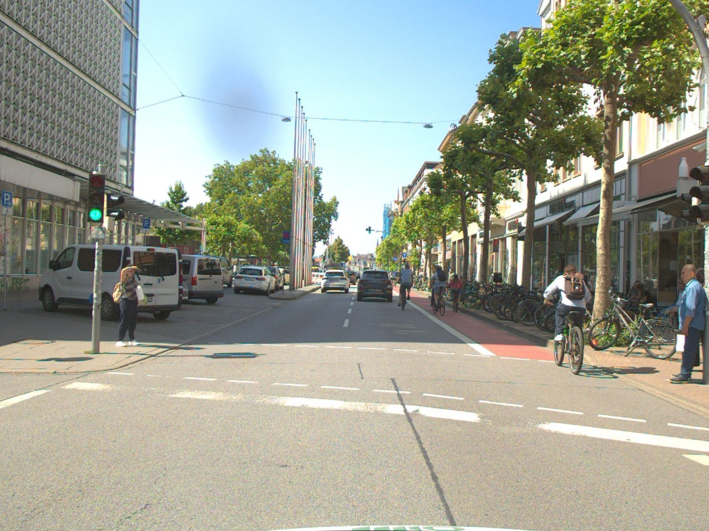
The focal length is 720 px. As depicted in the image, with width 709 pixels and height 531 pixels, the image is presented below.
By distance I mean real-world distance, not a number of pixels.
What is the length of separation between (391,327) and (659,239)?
12.9 meters

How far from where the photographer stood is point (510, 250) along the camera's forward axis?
1857 inches

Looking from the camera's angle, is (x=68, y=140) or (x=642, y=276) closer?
(x=642, y=276)

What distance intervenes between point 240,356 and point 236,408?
4.85 m

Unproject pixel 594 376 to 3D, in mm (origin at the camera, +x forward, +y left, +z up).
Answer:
(11097, -3739, -1660)

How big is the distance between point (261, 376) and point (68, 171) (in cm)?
2437

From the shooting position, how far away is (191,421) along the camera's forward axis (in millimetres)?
7253

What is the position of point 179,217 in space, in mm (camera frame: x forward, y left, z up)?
(45236, 11002, 2906)

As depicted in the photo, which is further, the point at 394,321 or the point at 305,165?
the point at 305,165

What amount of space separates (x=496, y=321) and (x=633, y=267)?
7403mm

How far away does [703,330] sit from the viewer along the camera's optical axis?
10.8 meters

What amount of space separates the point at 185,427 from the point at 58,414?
1.58 m

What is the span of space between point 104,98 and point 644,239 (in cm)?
2561

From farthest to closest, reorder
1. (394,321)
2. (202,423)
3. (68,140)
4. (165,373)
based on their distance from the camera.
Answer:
(68,140) → (394,321) → (165,373) → (202,423)

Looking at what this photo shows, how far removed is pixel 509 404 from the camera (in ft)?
27.5

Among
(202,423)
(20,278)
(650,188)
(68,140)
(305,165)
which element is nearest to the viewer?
(202,423)

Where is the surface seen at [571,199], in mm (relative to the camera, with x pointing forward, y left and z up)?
(33957, -10370, 2995)

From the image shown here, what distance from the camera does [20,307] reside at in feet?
73.1

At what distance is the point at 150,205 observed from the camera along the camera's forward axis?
38.7 m

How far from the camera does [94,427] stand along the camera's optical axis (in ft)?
22.8

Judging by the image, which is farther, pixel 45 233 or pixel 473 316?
pixel 45 233

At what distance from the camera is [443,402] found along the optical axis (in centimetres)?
834

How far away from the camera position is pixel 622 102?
1752 centimetres
